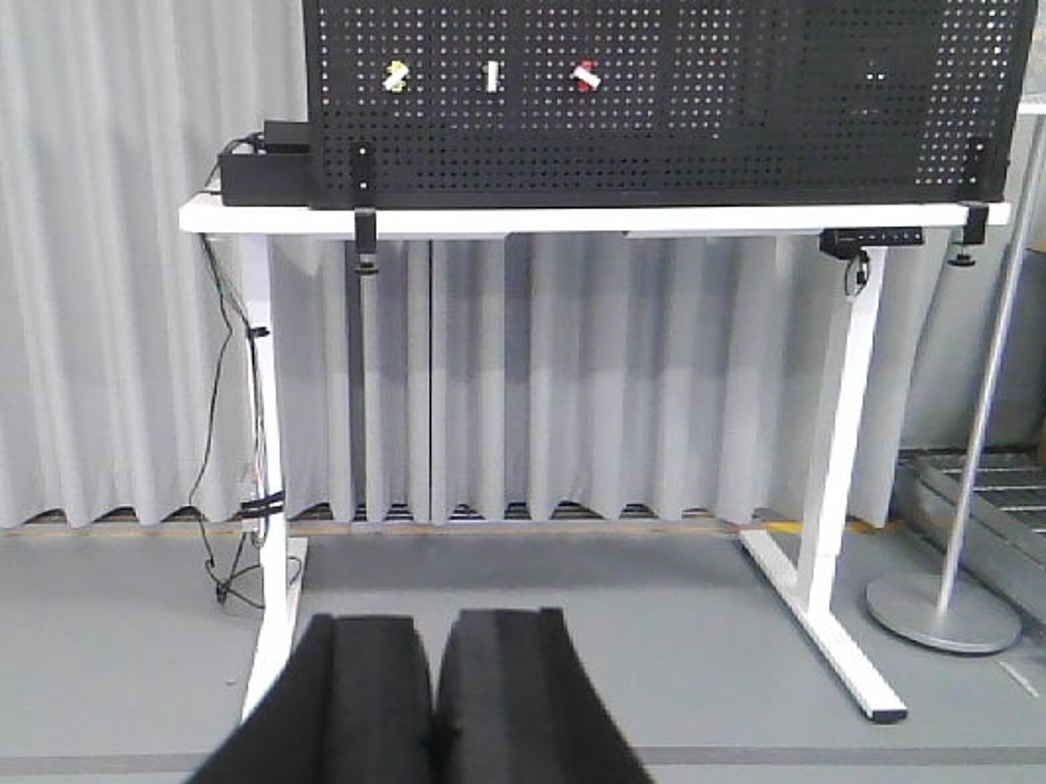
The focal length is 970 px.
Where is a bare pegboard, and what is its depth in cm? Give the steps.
Position in the image: (511, 103)
Opposite edges: (310, 103), (1017, 103)
Apparent span = 1017 - 310 = 707 px
Real span ≈ 96.8 cm
Distance from the camera = focal length * real span / apparent span = 970 * 96.8 / 707 = 132.8 cm
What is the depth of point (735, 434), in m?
2.225
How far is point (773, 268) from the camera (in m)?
2.069
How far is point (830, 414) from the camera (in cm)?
177.5
